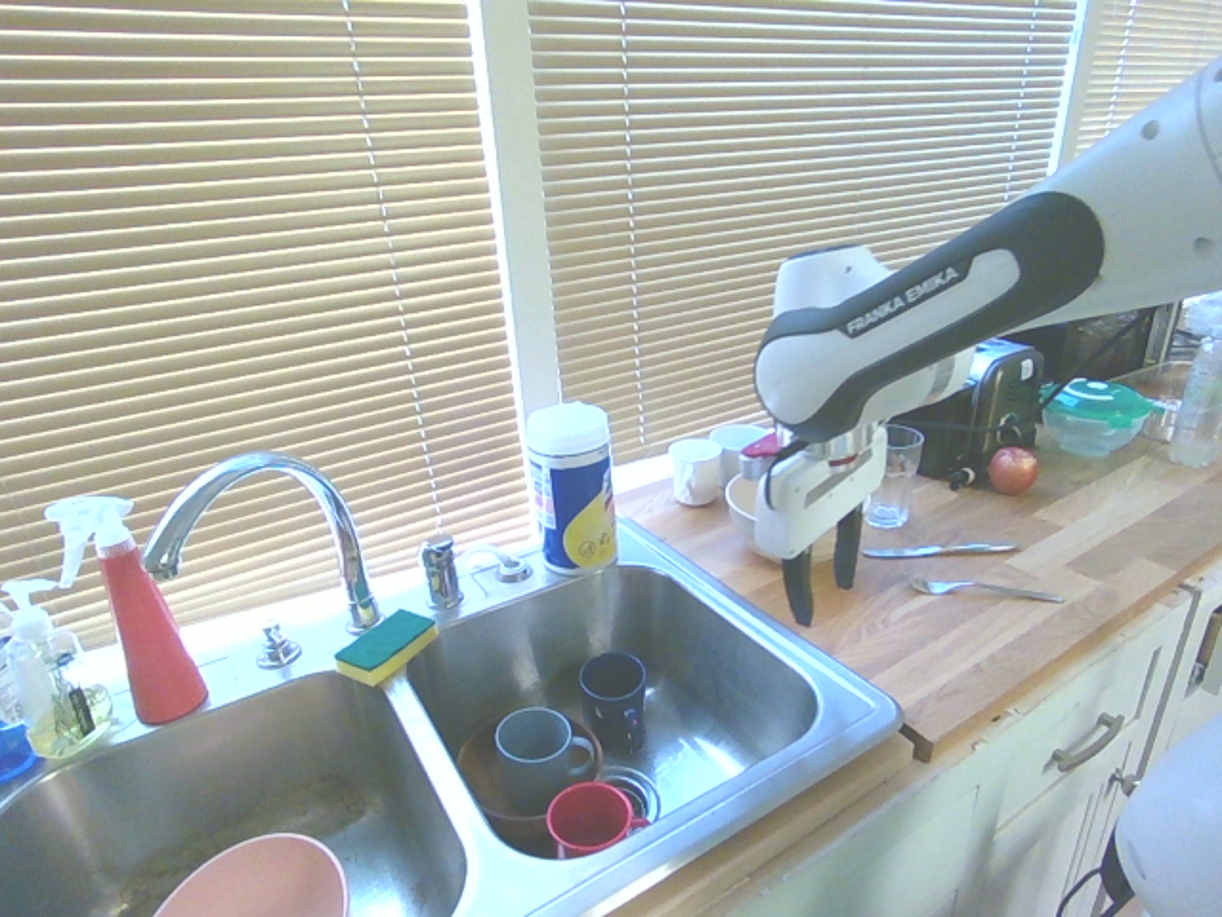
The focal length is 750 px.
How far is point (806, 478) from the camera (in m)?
0.66
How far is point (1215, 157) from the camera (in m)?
0.35
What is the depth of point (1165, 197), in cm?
37.0
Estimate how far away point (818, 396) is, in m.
0.53
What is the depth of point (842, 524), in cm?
77.8
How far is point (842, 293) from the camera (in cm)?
62.4
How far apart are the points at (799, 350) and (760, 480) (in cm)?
16.3
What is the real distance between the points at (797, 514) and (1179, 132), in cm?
37.9
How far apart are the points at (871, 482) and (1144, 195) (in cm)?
42.3
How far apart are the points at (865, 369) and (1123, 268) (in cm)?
15.0
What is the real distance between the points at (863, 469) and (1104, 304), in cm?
35.4
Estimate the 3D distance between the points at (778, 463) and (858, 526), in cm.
18.2
